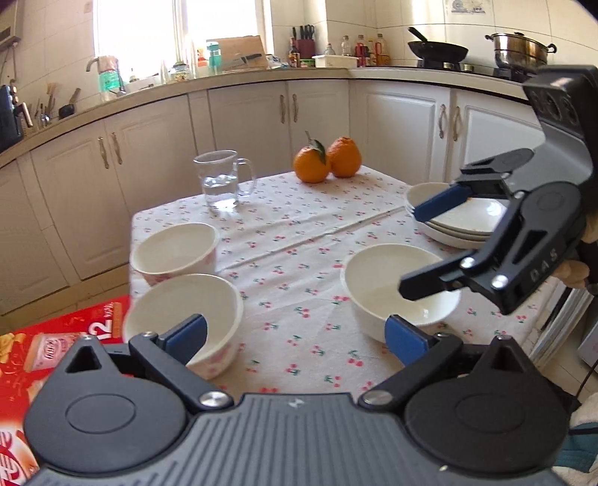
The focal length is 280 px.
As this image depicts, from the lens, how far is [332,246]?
0.382 metres

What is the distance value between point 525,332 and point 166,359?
32.4 centimetres

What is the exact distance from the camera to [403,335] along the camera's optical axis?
11.6cm

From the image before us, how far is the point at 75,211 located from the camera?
924 millimetres

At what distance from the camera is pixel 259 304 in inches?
11.66

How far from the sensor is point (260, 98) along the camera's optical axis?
1.129 metres

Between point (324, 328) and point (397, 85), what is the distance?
47.26 inches

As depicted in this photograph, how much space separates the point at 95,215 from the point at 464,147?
5.125ft

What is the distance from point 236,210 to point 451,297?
1.272 feet

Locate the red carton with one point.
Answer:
(56, 348)

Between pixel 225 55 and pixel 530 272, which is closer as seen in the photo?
pixel 530 272

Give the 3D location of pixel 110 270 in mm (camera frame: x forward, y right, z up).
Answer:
(1133, -899, -95)

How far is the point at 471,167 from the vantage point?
217 mm

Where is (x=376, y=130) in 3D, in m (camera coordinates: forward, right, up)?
(1.275, 0.405, 0.610)

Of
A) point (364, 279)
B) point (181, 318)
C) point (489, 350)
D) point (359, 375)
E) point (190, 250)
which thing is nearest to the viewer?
point (489, 350)

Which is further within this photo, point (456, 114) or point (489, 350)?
point (456, 114)

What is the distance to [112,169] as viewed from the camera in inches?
37.31

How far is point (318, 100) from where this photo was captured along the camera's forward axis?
1.266m
